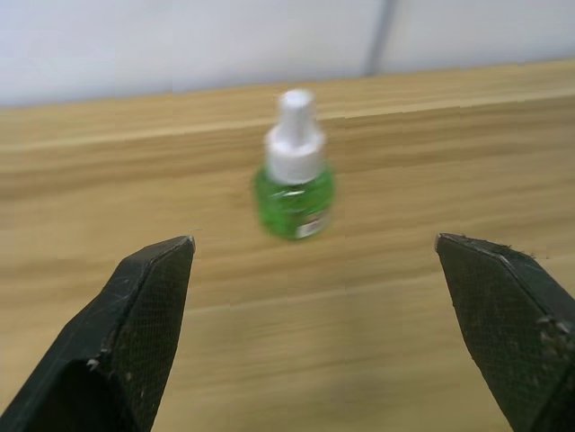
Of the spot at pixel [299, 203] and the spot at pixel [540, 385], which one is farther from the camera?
The spot at pixel [299, 203], by depth.
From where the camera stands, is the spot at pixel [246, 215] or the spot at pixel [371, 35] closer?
The spot at pixel [246, 215] is closest.
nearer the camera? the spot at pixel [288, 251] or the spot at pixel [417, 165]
The nearer one is the spot at pixel [288, 251].
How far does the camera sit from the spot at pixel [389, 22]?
The camera is 282 mm from the spot at pixel [389, 22].
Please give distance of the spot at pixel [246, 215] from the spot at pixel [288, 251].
Around 34 mm.
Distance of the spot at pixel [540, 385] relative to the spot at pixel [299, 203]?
It comes to 123 mm.
